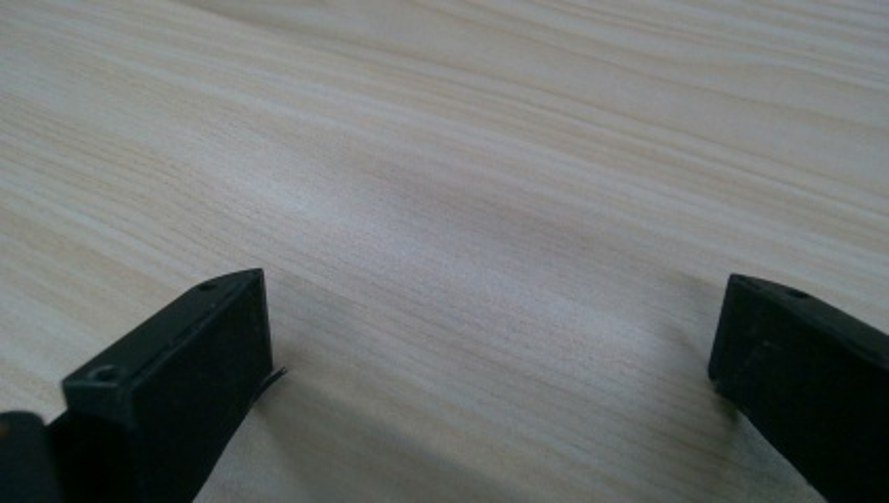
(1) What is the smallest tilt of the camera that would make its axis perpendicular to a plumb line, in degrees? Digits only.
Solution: 65
